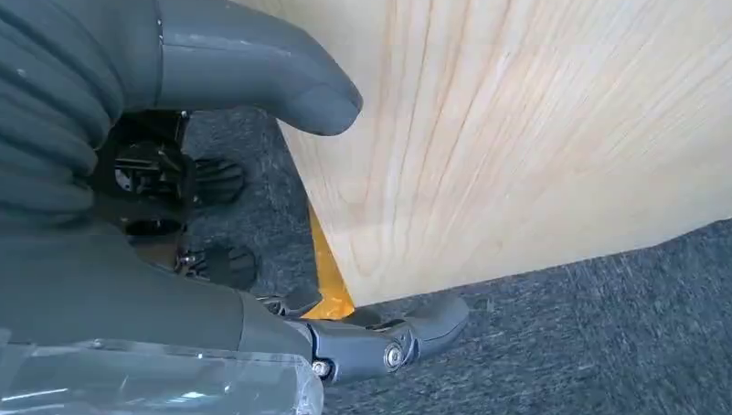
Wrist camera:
Query: At what distance from the camera does pixel (400, 389) appear in millimeters? Tell me briefly.
Result: Depth: 672mm.
Query: Pixel (518, 126) and pixel (522, 394): which is further from the camera? Tell me briefly.
Result: My answer is pixel (522, 394).
Query: Tell which is farther away: pixel (413, 403) or pixel (599, 202). Tell me briefly.
Result: The more distant is pixel (413, 403).
Query: depth of pixel (577, 281)
(Unit: millimeters) Tell me briefly.
Result: 729mm from the camera.
Query: Say the depth of pixel (544, 311). (Unit: millimeters) Tell me briefly.
Result: 711mm.
Query: What's the length of the vector from pixel (599, 202) to pixel (518, 126) in millimeters? Tell me briefly.
Result: About 230mm.
